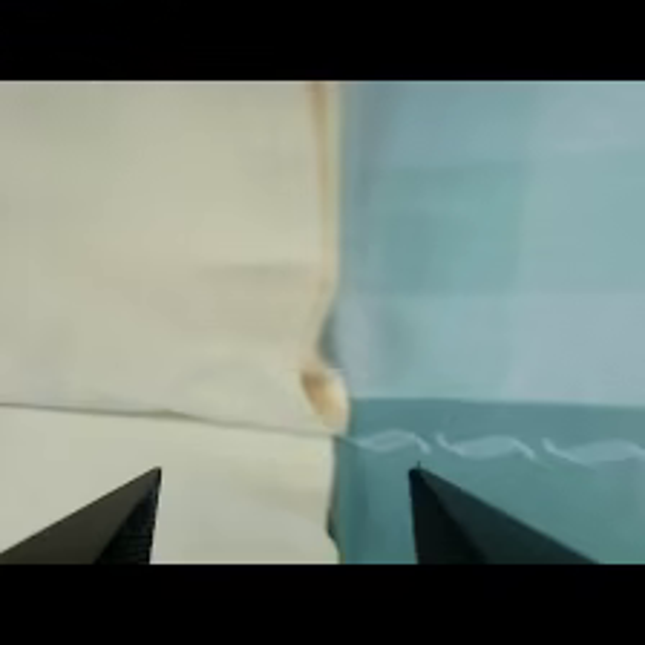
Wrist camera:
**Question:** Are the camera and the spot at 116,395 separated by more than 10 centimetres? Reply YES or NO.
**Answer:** YES

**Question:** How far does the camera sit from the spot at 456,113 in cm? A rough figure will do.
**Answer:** Seen from the camera, the spot at 456,113 lies at a depth of 19 centimetres.

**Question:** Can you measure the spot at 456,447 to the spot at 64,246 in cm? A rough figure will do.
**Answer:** As the crow flies, the spot at 456,447 to the spot at 64,246 is 17 centimetres.

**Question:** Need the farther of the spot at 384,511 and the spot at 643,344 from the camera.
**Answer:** Depth comparison of the spot at 384,511 and the spot at 643,344: the farther is the spot at 384,511.

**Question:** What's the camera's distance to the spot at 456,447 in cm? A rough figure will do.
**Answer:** Measured from the camera, the spot at 456,447 is 25 centimetres away.

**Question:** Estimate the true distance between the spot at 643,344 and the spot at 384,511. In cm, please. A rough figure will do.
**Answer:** distance from the spot at 643,344 to the spot at 384,511 is roughly 12 centimetres

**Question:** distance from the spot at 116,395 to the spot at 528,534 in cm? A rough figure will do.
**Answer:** Going straight from the spot at 116,395 to the spot at 528,534 covers 20 centimetres.

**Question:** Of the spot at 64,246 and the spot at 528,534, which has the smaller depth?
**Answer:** Between the spot at 64,246 and the spot at 528,534, the one more in the foreground is the spot at 528,534.

